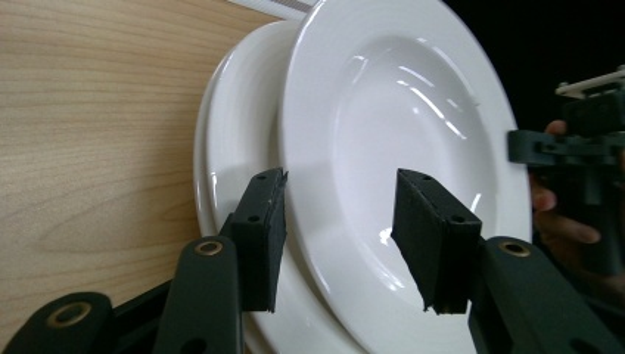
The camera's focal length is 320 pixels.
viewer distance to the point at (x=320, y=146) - 0.132 m
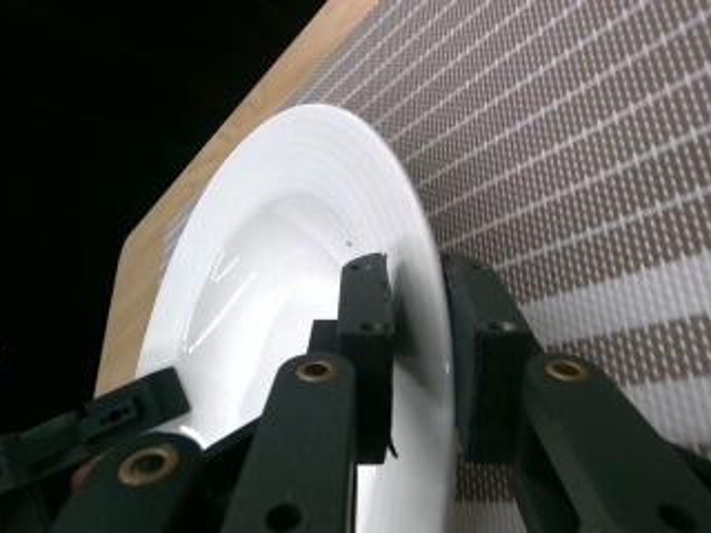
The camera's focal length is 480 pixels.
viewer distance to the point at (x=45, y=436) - 0.202 m
